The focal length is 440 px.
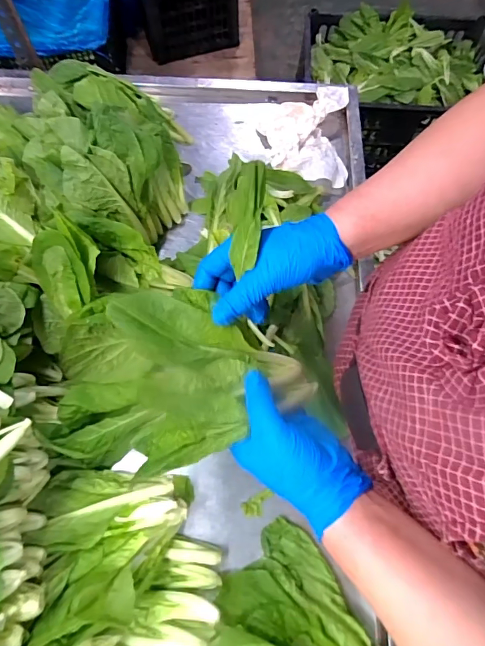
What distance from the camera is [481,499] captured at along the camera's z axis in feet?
0.774

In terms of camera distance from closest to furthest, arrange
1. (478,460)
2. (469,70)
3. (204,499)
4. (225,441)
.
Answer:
(478,460) → (225,441) → (204,499) → (469,70)

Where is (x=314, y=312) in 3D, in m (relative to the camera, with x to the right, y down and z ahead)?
(0.087, -0.019, 0.549)

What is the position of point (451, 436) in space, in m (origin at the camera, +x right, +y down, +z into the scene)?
(0.113, 0.058, 0.259)

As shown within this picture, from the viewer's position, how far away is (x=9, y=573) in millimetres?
380

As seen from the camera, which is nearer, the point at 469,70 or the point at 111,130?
the point at 111,130

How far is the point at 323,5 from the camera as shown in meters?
1.510

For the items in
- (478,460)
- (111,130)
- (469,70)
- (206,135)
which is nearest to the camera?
(478,460)

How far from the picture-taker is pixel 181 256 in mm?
558

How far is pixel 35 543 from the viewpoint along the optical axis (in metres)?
0.423

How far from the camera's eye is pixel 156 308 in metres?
0.382

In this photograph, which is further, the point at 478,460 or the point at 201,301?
the point at 201,301

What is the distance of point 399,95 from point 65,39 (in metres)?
0.877

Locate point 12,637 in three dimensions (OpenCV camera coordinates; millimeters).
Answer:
(-181, 238, 376)

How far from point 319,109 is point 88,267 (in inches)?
16.00

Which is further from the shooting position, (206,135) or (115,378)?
(206,135)

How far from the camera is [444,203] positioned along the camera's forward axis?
36.4 cm

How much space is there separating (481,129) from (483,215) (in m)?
0.124

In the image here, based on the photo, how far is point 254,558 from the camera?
19.75 inches

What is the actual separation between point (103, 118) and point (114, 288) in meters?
0.191

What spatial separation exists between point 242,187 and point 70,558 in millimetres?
372

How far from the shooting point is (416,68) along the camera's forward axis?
0.906m

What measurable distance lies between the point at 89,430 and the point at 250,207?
29.0cm
